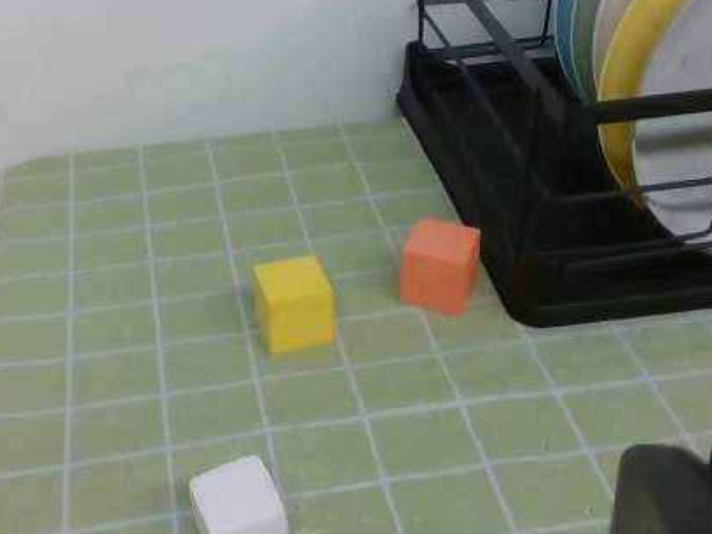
Say the depth of the spot at pixel (325, 30). Give it in centimeters. Roughly is fine. Just the number.
Answer: 80
Quick one: depth of the spot at pixel (147, 245)? Give it in centimeters. Roughly is fine. Just the number.
Answer: 69
Compute the depth of the spot at pixel (187, 506) in camera coordinates. Give it in centimeters. Roughly is fine. Just the number.
Answer: 50
Which is the more distant of the spot at pixel (367, 463) and the spot at pixel (79, 253)?
Answer: spot at pixel (79, 253)
How far is the spot at pixel (124, 416) located from the spot at pixel (367, 463)? Give it in centimeters. Roughly is fine. Just the number.
Answer: 13
How far back from the lens is the spot at pixel (124, 416)? Give it in centimeters. Roughly is fine. Just the number.
Answer: 55
